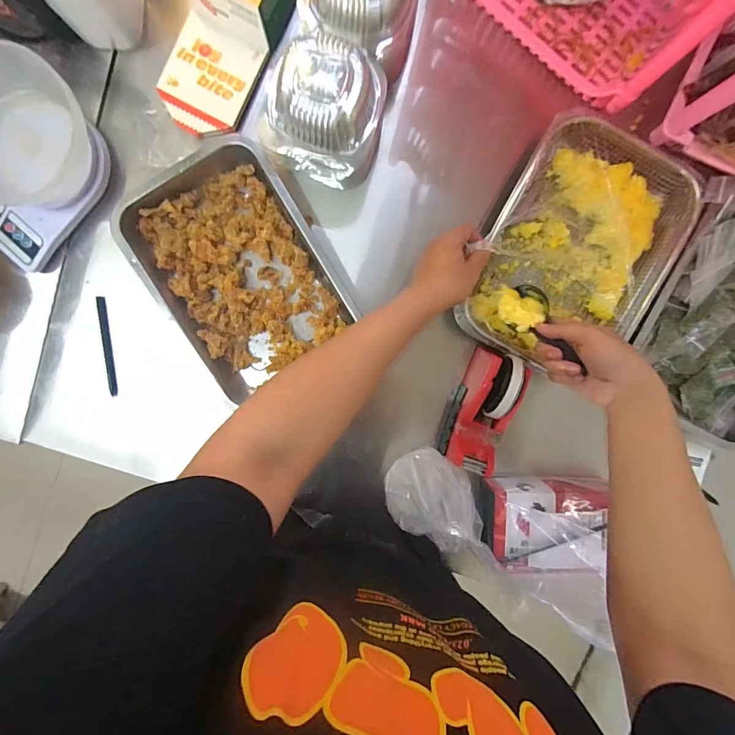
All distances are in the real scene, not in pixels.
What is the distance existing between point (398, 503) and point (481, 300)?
28.7 cm

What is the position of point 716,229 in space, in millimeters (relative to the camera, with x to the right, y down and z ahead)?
(417, -164, 474)

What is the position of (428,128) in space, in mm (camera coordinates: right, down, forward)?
(101, -397, 660)

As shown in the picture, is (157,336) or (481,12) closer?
(481,12)

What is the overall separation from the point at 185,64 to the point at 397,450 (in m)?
0.592

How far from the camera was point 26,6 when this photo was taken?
45.4 centimetres

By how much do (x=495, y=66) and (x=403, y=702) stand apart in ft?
2.258

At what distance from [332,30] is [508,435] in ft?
2.221

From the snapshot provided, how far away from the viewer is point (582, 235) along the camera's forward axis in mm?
538

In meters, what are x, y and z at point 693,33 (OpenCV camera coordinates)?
(0.298, -0.306, 0.364)

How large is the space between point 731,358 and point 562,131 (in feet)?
1.273

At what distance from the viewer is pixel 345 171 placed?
476mm

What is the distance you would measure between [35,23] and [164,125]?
171 millimetres

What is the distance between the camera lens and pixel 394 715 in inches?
7.93

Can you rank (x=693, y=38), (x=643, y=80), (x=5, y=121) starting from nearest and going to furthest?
1. (x=693, y=38)
2. (x=643, y=80)
3. (x=5, y=121)

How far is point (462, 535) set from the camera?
37.0 cm

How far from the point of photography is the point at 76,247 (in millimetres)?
531

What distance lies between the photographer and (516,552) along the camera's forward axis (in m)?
0.511

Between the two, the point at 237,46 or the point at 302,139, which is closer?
the point at 302,139

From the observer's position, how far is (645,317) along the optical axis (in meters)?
0.513

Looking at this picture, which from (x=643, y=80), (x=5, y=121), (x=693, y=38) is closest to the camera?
(x=693, y=38)

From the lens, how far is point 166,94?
1.643 ft
